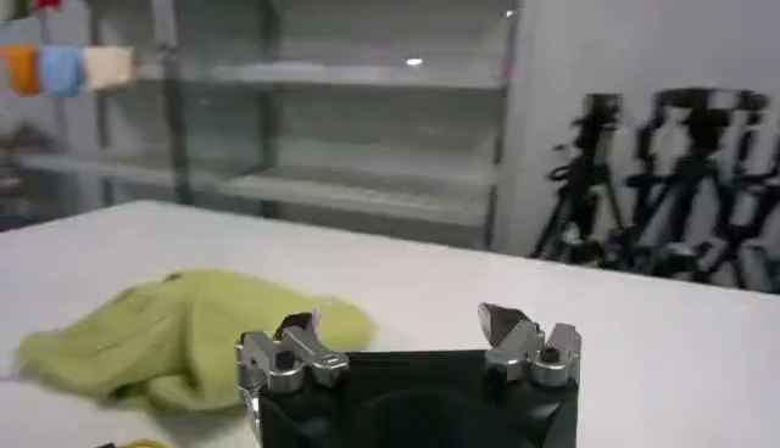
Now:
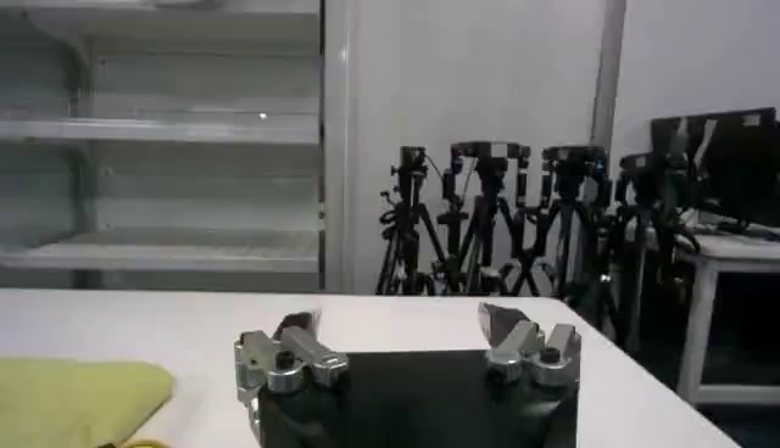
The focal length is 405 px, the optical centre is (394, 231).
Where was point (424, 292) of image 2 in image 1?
[594, 262]
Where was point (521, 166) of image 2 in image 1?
[750, 121]
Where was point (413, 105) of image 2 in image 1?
[604, 44]
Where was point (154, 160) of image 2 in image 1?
[330, 103]
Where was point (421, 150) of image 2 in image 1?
[615, 97]
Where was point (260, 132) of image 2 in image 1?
[439, 76]
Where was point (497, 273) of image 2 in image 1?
[690, 251]
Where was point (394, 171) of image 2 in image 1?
[575, 121]
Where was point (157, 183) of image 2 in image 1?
[332, 125]
